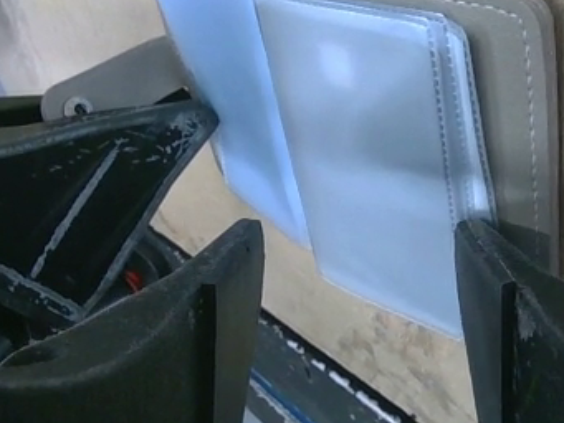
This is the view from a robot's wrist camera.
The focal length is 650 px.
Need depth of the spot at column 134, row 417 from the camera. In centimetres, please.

Around 7.1 cm

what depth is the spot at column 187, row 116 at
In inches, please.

Around 8.9 in

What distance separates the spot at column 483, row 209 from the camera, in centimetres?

Around 13.5 cm

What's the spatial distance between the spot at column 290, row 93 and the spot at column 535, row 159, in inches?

Around 2.8 in

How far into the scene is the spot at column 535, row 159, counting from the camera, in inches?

Around 4.7 in

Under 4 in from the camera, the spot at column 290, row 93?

No

